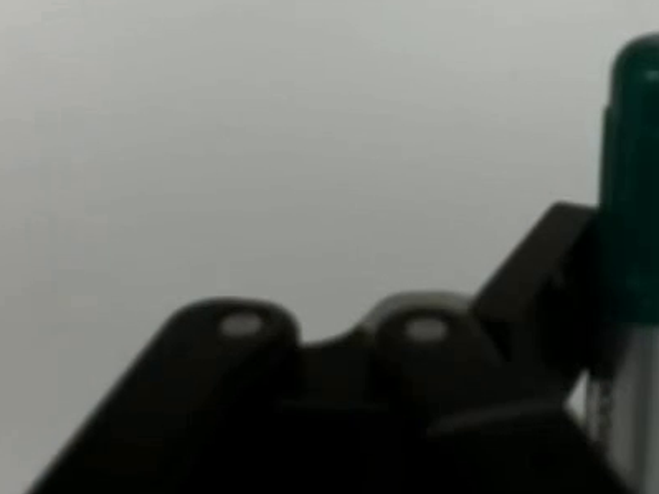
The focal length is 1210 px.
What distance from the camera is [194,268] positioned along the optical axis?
0.320 meters

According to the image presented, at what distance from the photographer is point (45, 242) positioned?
0.327 metres

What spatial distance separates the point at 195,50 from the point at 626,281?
19.3 centimetres

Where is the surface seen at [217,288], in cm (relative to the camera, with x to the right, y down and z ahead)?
(-2.8, 1.0, 31.9)

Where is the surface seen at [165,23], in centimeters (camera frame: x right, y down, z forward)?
(-4.3, -5.9, 32.1)

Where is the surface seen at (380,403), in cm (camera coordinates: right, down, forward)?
(0.5, 1.5, 11.6)

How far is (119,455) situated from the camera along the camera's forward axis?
108 mm

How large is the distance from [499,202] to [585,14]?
53 mm

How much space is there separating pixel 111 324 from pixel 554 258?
0.198 meters

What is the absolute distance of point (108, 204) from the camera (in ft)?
1.064

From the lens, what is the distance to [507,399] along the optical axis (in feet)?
0.359

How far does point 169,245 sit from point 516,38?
0.343ft

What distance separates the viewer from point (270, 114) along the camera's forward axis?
316 mm

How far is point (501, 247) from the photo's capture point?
305 mm

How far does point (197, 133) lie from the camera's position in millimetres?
320

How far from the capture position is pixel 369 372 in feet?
0.392
